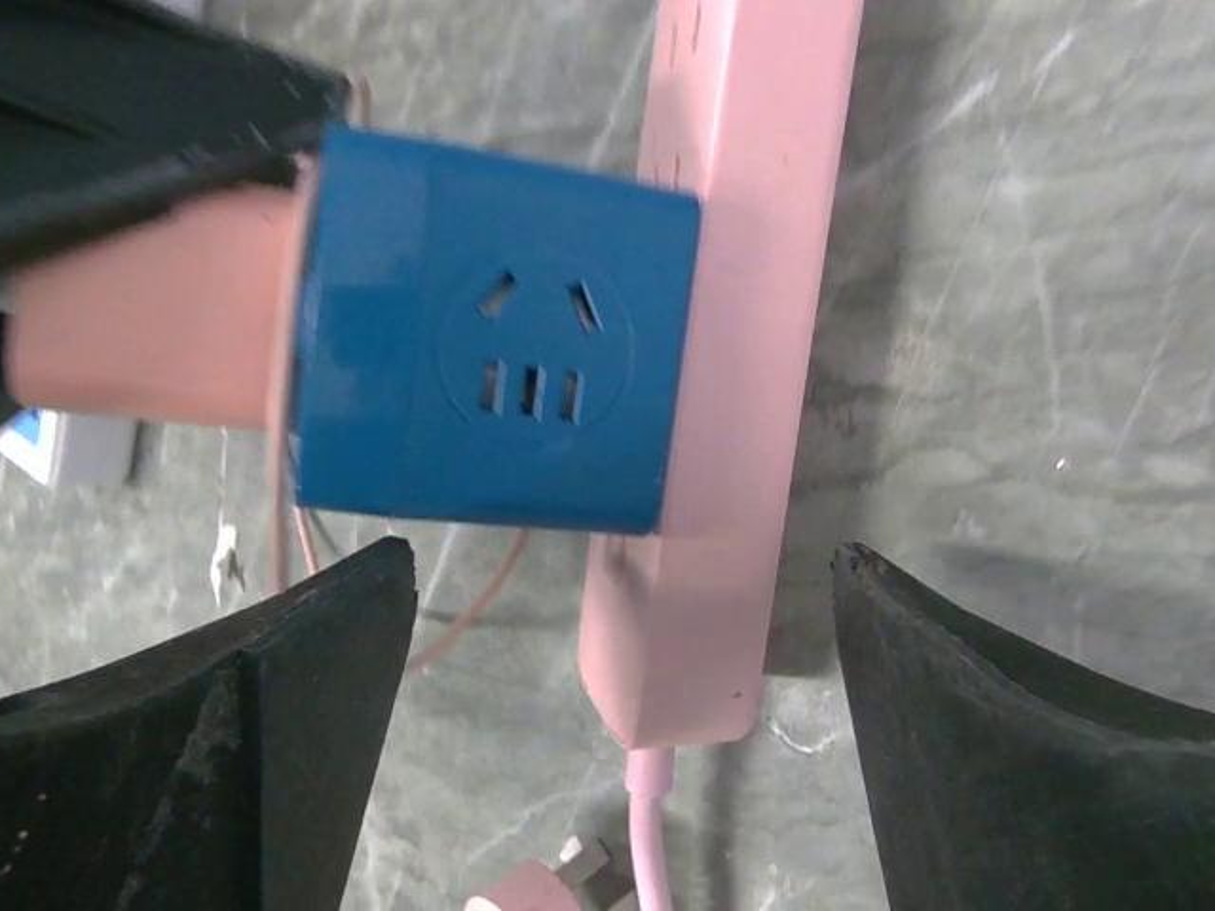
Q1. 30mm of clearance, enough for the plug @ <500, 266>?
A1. no

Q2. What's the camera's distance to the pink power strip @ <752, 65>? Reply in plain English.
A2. Estimated at 136mm.

